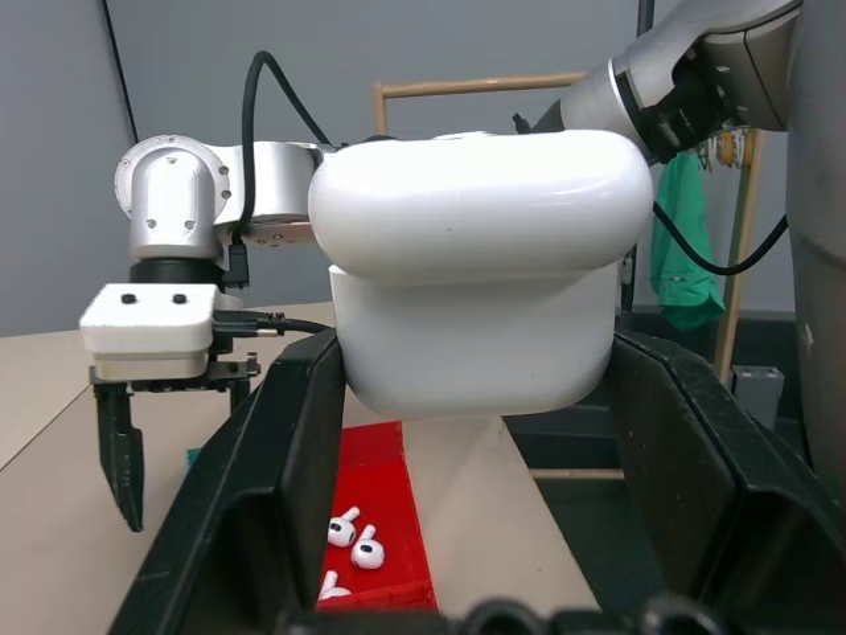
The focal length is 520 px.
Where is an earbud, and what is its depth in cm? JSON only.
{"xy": [368, 552], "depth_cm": 28.3}
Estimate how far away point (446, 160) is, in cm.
7.4
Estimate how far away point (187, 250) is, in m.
0.281
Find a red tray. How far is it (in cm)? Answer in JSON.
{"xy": [374, 483], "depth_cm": 33.9}
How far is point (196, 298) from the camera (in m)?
0.258
